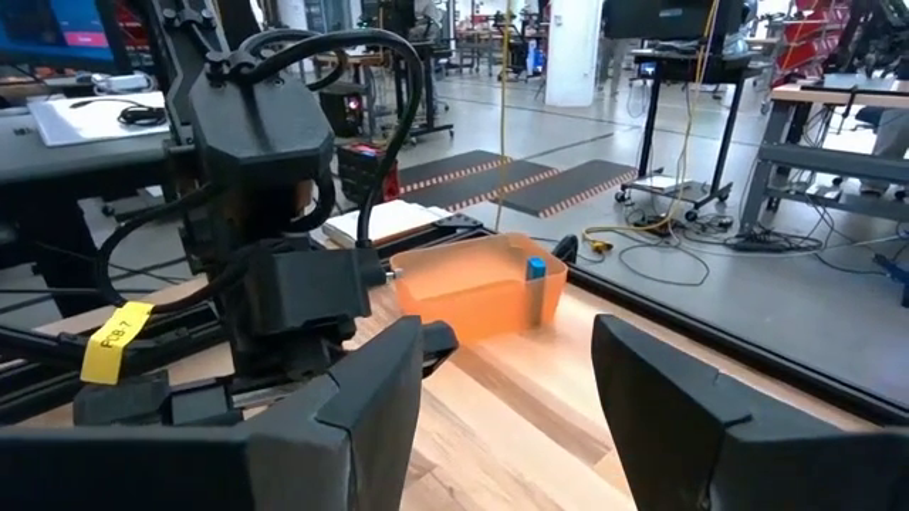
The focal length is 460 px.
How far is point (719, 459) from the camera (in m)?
0.06
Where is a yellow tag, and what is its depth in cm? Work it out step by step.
Location: (108, 341)
Edge pixels: (92, 382), (132, 302)
Span in the image = sqrt((132 - 92)^2 + (382 - 302)^2) = 89 px
Actual span: about 3.6 cm
Depth = focal length * actual span / span in the image = 460 * 3.6 / 89 = 18.6 cm
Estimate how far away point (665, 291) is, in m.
2.21
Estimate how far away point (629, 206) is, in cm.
317.9
